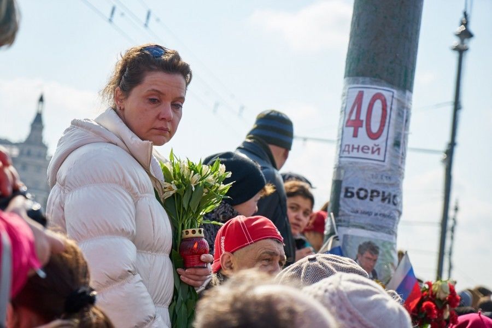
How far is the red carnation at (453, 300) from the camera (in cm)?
642.4
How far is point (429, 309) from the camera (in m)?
6.172
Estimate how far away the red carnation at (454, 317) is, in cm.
619.5
